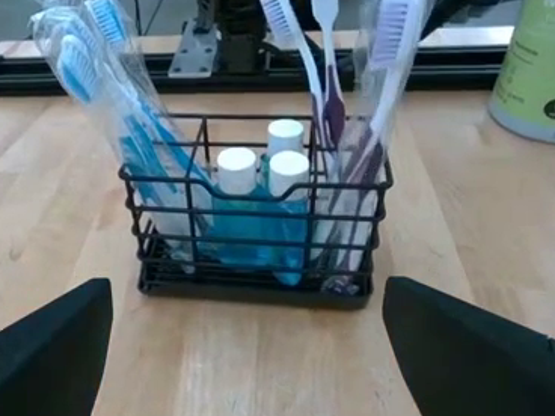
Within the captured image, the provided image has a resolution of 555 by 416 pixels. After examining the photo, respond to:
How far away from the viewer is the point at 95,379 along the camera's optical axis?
3.59 inches

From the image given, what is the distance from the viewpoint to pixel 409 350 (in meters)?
0.10

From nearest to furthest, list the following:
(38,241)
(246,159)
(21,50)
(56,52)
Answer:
(56,52) < (246,159) < (38,241) < (21,50)

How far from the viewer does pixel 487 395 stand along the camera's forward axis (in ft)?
0.26

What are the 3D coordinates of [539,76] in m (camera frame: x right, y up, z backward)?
(0.220, 0.113, -0.455)

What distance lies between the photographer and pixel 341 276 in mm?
320

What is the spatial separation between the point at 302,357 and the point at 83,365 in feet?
0.76

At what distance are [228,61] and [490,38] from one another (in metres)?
0.32

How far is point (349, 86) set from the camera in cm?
55.6

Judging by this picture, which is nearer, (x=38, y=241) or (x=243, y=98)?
(x=38, y=241)

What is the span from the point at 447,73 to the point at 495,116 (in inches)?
3.05

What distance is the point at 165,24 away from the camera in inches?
112.78

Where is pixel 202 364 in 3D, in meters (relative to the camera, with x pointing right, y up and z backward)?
(-0.046, -0.096, -0.296)

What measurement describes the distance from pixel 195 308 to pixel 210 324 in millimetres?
17

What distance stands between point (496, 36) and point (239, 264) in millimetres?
492

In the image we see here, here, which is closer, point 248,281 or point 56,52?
point 56,52

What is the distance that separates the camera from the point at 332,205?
28.0cm

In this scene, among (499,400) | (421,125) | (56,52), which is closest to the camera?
(499,400)

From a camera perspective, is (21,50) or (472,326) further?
(21,50)

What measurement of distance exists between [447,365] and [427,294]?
14mm

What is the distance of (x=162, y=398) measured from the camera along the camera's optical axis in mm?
277

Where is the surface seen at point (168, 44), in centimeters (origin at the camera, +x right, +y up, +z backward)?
(-15.2, 22.7, -66.2)

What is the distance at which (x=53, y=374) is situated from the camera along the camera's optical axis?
0.234ft
